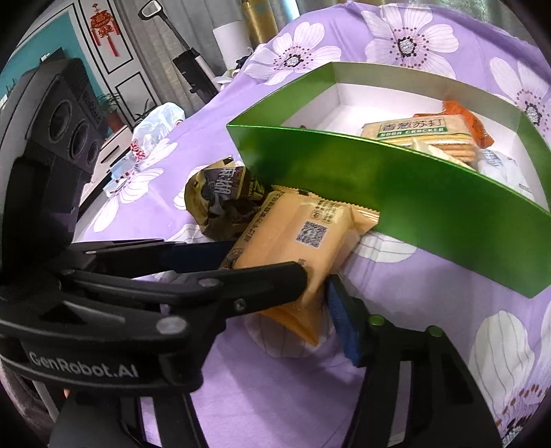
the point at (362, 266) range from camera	124 mm
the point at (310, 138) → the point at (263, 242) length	64 mm
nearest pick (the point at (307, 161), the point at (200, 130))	The point at (307, 161)
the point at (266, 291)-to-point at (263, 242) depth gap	45 mm
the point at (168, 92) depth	1608 mm
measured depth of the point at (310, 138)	107 mm
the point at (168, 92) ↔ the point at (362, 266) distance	2307 mm
